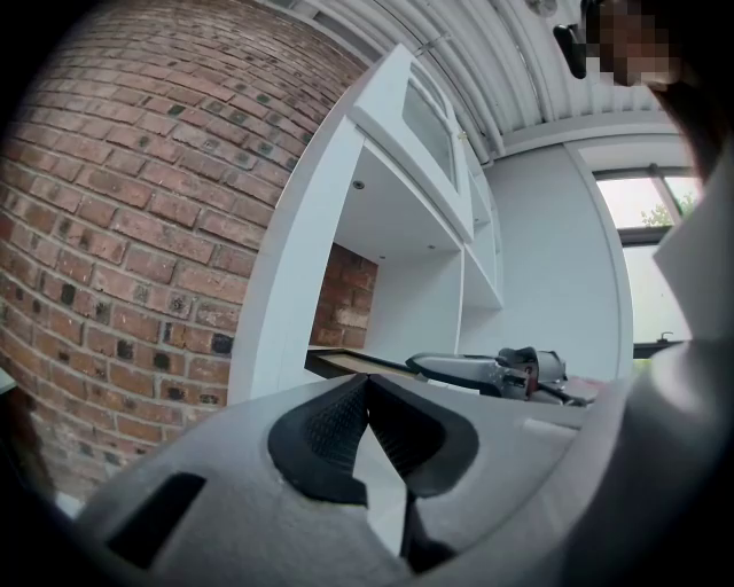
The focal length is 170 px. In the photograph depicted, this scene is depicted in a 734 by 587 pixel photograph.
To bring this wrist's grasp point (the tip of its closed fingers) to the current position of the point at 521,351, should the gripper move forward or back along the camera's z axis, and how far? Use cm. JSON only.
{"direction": "forward", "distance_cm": 4.3}

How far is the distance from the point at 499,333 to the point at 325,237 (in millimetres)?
979

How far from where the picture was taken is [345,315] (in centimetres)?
48.9

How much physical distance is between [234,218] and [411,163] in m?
0.35

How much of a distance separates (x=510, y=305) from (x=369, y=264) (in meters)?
0.83

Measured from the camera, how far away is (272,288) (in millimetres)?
92

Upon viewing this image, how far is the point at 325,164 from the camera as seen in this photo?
0.11 metres

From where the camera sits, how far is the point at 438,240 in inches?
11.33

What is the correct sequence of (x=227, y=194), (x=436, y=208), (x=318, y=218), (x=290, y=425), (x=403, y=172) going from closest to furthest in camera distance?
1. (x=290, y=425)
2. (x=318, y=218)
3. (x=403, y=172)
4. (x=436, y=208)
5. (x=227, y=194)

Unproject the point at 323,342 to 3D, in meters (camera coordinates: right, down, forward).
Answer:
(-0.116, 0.136, 0.440)

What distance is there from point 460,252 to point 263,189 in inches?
17.81

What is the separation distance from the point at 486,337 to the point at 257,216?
105.6cm

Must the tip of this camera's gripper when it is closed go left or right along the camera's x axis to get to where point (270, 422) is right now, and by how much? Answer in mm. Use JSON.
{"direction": "left", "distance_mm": 46}

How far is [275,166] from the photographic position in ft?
1.14

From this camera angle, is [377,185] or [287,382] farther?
[377,185]

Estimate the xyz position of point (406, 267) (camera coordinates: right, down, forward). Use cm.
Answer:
(9.0, -5.4, 39.4)

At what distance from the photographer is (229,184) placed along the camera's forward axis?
28.3cm

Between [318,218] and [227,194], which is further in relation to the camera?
[227,194]

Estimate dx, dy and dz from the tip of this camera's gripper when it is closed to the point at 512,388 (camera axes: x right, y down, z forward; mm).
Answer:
(128, 39, 13)

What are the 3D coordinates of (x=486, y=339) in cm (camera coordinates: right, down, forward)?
(61.6, 25.5, 77.6)

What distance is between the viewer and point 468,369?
5.47 inches

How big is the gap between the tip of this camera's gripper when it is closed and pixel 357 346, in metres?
0.42

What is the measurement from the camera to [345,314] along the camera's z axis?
0.49 metres

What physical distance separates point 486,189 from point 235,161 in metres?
0.97

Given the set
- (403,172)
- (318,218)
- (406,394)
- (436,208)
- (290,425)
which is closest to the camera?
(290,425)

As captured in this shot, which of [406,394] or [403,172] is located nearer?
[406,394]

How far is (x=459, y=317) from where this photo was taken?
28.2 cm
